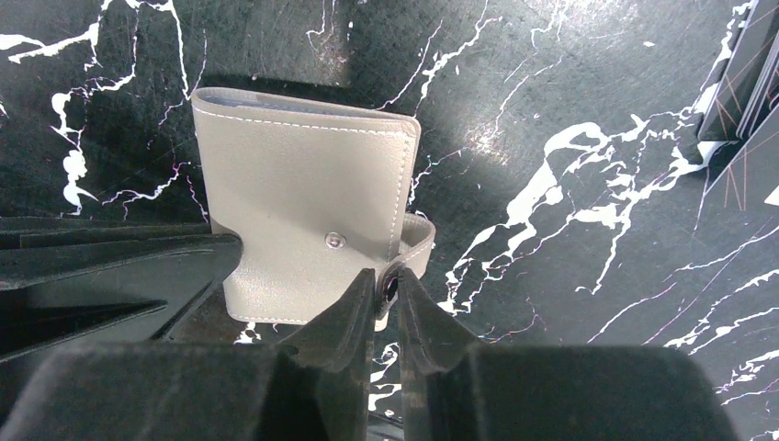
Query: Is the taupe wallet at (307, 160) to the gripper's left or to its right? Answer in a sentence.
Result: To line up with the taupe wallet, the gripper must shift left.
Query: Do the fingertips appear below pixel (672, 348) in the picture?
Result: No.
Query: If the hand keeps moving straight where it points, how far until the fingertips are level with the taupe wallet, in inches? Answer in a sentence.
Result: The forward offset of the taupe wallet from the gripper's fingertips along the tool axis is 0.9 inches.
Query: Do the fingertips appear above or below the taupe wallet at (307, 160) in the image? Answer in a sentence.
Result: The fingertips appear below the taupe wallet at (307, 160) in the image.
